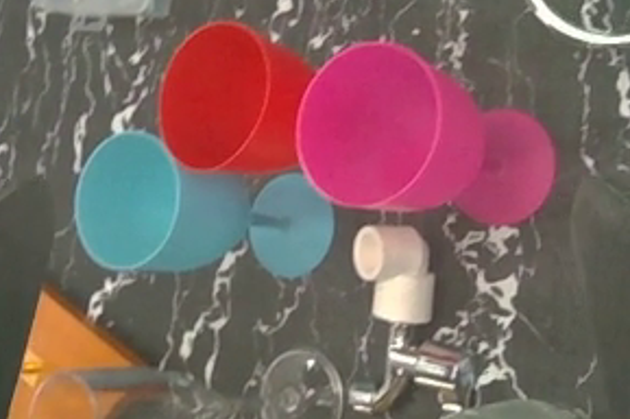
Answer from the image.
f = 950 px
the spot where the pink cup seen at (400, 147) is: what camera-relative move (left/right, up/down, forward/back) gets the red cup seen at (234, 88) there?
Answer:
right by 9.6 cm; down by 3.1 cm; back by 6.2 cm
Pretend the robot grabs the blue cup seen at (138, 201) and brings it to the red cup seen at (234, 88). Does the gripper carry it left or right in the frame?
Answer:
right
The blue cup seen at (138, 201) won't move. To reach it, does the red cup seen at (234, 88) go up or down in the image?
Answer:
down
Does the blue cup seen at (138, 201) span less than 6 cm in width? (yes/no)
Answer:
no
